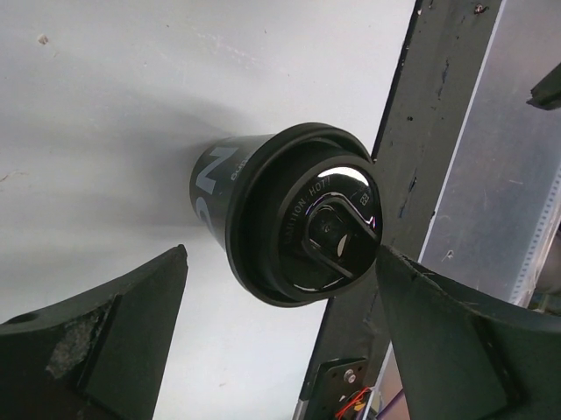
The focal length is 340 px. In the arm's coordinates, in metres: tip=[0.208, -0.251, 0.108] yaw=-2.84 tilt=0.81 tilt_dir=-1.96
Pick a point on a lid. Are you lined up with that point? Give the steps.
Lid: pixel (329, 227)
Going straight down, the gripper lands at: (279, 253)
Gap right in the picture ≈ 0.027 m
Gap up in the picture ≈ 0.007 m
Picture right, in the arm's axes = (cos(yaw), sin(yaw)) = (cos(-2.84), sin(-2.84)) = (-0.955, -0.297)
Picture up, in the arm's axes = (-sin(yaw), cos(yaw)) = (0.297, -0.955)
Move = gap right · picture right + gap up · picture up = 0.027 · (-0.955, -0.297) + 0.007 · (0.297, -0.955) = (-0.024, -0.015) m
New position = tip + move = (0.208, -0.251) + (-0.024, -0.015) = (0.184, -0.266) m
Length of the move = √((-0.024)² + (-0.015)²) = 0.028 m
Lined up (within 0.02 m)? 0.028 ≥ 0.02, so no
